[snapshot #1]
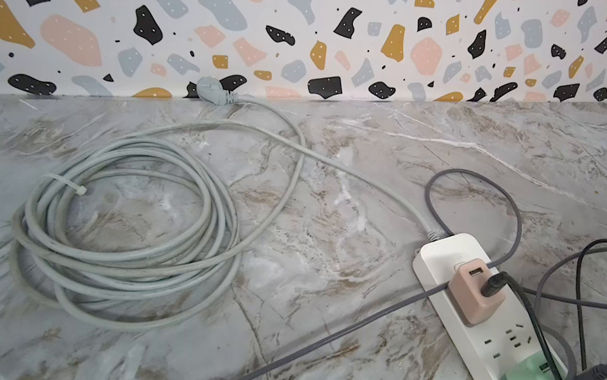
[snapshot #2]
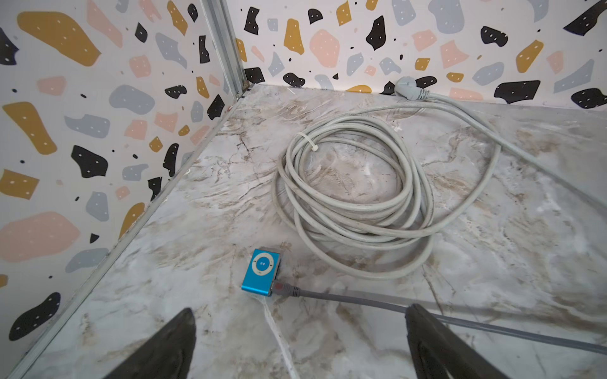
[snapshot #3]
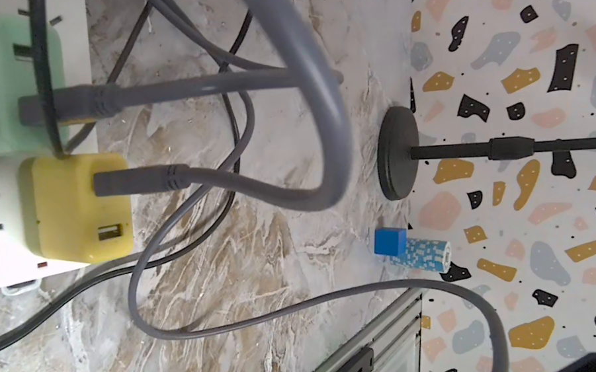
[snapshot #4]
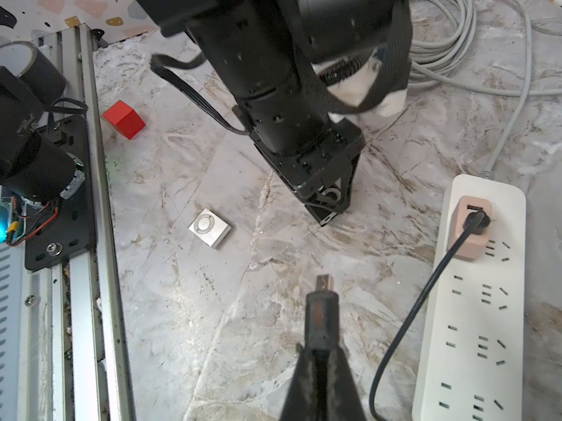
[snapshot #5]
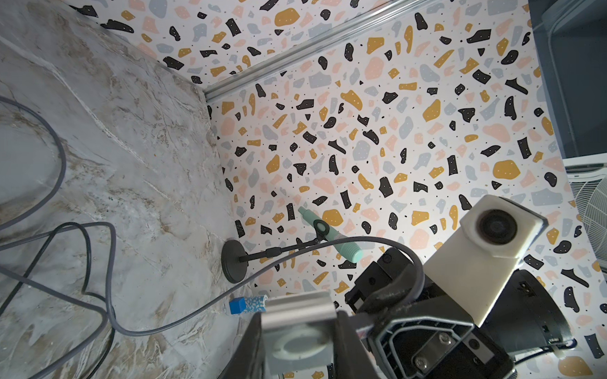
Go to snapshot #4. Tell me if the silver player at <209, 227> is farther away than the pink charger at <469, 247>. yes
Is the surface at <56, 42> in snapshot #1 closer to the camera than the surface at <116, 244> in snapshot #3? no
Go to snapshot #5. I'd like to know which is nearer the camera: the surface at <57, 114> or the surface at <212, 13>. the surface at <57, 114>
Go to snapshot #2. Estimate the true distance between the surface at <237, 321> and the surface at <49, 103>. about 0.290 m
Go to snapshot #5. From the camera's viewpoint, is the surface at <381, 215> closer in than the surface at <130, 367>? no
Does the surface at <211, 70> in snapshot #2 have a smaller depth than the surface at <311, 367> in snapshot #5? no
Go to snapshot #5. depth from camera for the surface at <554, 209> about 0.663 m
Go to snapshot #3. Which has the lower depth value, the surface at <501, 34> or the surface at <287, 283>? the surface at <287, 283>
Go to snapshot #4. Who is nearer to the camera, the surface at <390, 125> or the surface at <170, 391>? the surface at <170, 391>
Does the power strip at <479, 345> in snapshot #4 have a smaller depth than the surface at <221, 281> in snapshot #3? yes
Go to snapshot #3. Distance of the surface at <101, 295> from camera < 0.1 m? no
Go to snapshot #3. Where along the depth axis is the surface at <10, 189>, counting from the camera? about 0.169 m
